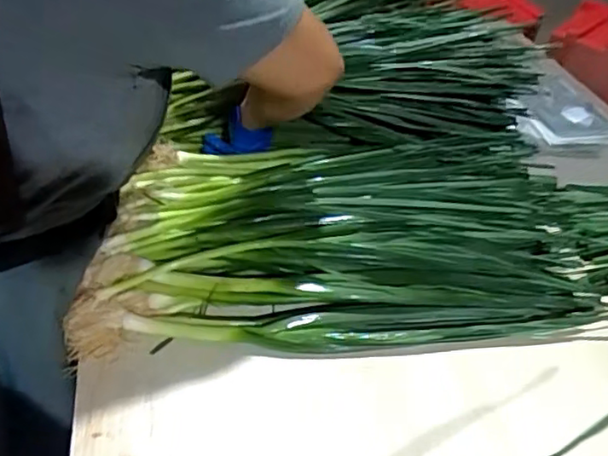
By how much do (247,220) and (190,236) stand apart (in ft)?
0.23

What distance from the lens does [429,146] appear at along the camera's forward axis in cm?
85.0

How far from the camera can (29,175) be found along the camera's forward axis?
575 millimetres

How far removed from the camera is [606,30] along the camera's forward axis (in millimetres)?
2487

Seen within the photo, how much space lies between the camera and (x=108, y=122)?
1.891ft

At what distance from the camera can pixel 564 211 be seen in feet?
2.92

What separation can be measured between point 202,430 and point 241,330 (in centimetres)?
12.1

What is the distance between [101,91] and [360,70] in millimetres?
409

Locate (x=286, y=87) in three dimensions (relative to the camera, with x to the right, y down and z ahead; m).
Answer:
(-0.016, -0.145, 0.638)

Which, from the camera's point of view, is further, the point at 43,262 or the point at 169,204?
the point at 169,204

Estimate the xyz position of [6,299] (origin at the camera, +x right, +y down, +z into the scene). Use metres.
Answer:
(-0.294, 0.072, 0.620)

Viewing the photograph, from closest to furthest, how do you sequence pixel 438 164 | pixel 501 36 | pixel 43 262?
pixel 43 262
pixel 438 164
pixel 501 36

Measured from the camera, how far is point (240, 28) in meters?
0.57

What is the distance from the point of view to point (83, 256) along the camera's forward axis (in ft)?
2.20

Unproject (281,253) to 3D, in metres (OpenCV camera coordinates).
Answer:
(-0.025, 0.031, 0.725)

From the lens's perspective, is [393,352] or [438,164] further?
[438,164]

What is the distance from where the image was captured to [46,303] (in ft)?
2.13

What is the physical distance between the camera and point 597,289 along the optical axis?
0.80 metres

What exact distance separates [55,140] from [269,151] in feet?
1.22

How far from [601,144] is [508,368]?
0.73 m

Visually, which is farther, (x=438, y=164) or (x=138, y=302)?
(x=438, y=164)

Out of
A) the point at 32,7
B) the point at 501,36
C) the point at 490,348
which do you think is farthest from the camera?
the point at 501,36

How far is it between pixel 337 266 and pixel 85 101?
33.7 centimetres
